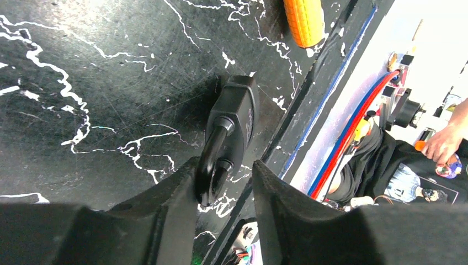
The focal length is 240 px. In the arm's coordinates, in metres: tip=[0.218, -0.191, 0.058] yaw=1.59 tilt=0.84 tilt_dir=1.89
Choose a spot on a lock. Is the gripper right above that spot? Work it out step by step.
Lock: at (233, 118)
Spot straight below the gripper: (218, 158)
Gap right in the picture ≈ 0.012 m
Gap up in the picture ≈ 0.024 m
Picture right, in the arm's axes = (cos(yaw), sin(yaw)) = (cos(1.59), sin(1.59)) = (-0.019, 1.000)
Picture up, in the arm's axes = (-sin(yaw), cos(yaw)) = (-1.000, -0.019)
Move = gap right × picture right + gap up × picture up = 0.012 × (-0.019, 1.000) + 0.024 × (-1.000, -0.019) = (-0.024, 0.012) m
Goal = tip + move = (0.218, -0.191) + (-0.024, 0.012) = (0.194, -0.179) m
Distance to move = √((-0.024)² + 0.012²) = 0.027 m
Lined up (within 0.02 m)? 0.027 ≥ 0.02, so no
